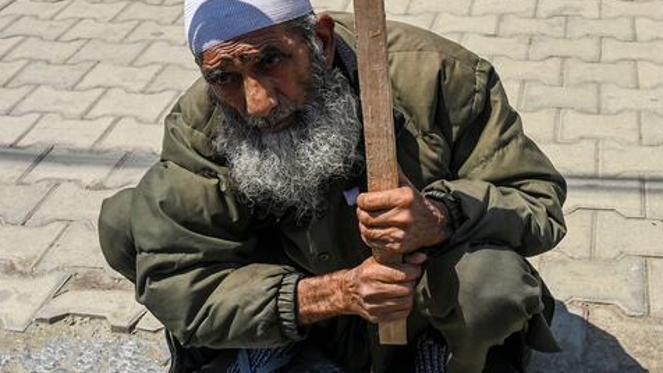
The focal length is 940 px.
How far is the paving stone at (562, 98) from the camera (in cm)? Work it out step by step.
Edge pixels: (512, 97), (600, 97)
Actual span: about 40.1 cm
Span in pixels = 600 - 512 = 88 px
Distance from the camera = focal length * actual span / span in pixels = 940 * 40.1 / 88 = 428.3 cm
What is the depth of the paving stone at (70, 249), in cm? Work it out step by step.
Edge pixels: (37, 268), (111, 269)
Actual span: about 26.9 cm
Span in pixels = sqrt((111 - 37)^2 + (269 - 268)^2) = 74 px
Distance from the camera = focal length * actual span / span in pixels = 940 * 26.9 / 74 = 341.7 cm
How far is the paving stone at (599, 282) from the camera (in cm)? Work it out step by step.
Edge pixels: (540, 275), (647, 274)
Actual span: about 35.9 cm
Span in pixels = sqrt((647 - 540)^2 + (275 - 274)^2) = 107 px
Distance from the camera = focal length * actual span / span in pixels = 940 * 35.9 / 107 = 315.4 cm
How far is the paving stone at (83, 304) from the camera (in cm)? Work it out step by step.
Edge pixels: (49, 302), (146, 313)
Actual span: about 32.5 cm
Span in pixels = sqrt((146 - 49)^2 + (313 - 302)^2) = 98 px
Distance from the camera = focal length * actual span / span in pixels = 940 * 32.5 / 98 = 311.7 cm
